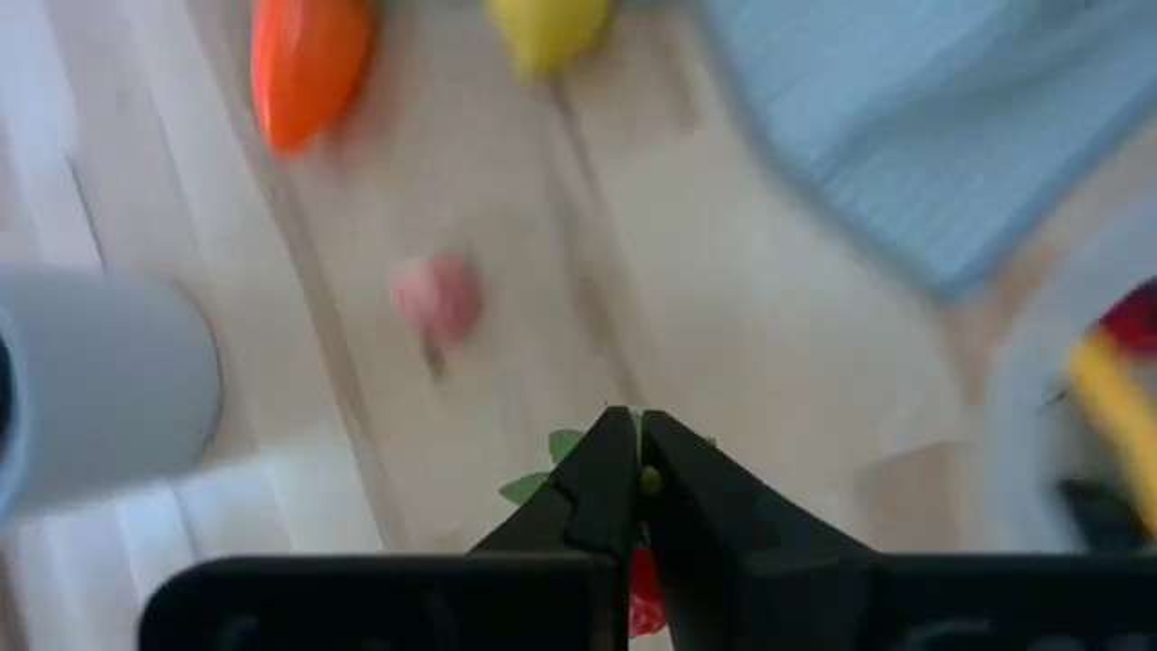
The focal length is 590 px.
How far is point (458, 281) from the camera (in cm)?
21.7
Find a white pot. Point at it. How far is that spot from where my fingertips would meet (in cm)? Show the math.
Where the fingertips would meet: at (637, 432), depth ≈ 11.0 cm
White pot: at (114, 380), depth ≈ 20.8 cm
Ahead = object depth − fingertip depth = 20.8 − 11.0 = 9.8 cm
Right of the fingertips ≈ -17.9 cm
Down from the fingertips ≈ -0.1 cm
Distance = √(ahead² + right² + down²) = √(9.8² + (-17.9)² + (-0.1)²) = 20.4 cm
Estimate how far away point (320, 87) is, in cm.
21.5
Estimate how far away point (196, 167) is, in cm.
25.7
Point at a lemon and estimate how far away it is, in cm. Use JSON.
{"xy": [548, 28], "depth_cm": 18.8}
